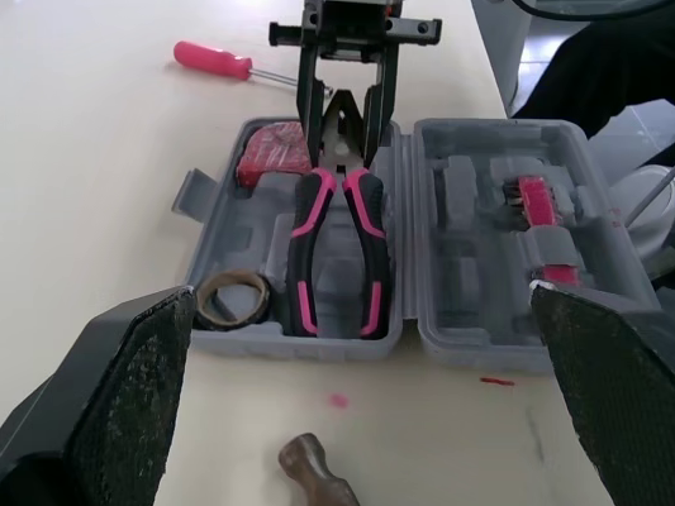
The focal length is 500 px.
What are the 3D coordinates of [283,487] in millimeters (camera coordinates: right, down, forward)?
(-23, 97, 208)

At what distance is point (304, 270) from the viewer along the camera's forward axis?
0.261 m

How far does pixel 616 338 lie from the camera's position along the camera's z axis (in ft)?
0.252

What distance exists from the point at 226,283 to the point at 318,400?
0.079 metres

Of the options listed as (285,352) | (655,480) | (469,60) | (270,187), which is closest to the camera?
(655,480)

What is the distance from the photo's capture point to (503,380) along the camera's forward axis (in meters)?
0.238

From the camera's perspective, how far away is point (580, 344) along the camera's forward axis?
88 mm

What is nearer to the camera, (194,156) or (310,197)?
(310,197)

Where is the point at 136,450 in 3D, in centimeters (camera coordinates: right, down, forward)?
(-2.8, 2.8, 7.0)

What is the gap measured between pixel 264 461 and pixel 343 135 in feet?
0.660

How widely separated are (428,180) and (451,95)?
0.127 m

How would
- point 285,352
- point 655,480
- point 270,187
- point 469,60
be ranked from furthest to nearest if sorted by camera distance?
point 469,60 → point 270,187 → point 285,352 → point 655,480

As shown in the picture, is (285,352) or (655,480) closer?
(655,480)

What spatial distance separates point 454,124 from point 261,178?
0.463ft

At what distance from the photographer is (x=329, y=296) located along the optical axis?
0.263 metres

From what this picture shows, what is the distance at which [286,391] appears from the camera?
234mm

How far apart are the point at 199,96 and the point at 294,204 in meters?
0.183

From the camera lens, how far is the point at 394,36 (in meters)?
0.268

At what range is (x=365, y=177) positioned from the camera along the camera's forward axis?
29.2cm

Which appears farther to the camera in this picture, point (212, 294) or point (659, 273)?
point (659, 273)

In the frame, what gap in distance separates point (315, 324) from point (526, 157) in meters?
0.184

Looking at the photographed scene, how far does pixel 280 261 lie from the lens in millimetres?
274

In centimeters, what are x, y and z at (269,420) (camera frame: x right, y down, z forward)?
(-3.1, 7.6, 22.6)
